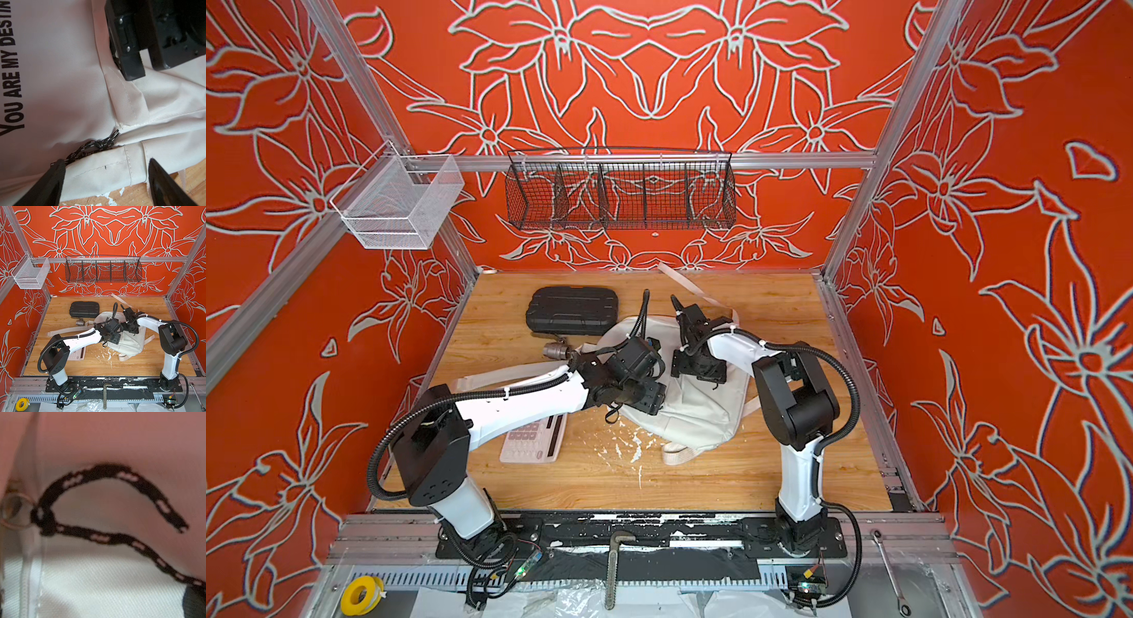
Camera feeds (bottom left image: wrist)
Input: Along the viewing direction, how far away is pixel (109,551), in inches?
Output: Estimated at 3.8 in.
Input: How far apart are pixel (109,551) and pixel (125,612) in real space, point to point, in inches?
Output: Around 1.2 in.
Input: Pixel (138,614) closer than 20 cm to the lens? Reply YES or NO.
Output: YES.
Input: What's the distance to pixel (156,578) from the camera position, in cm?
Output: Depth: 10.2 cm.
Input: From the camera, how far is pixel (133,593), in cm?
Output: 10.3 cm from the camera.
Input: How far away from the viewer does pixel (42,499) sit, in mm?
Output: The camera is 83 mm from pixel (42,499).
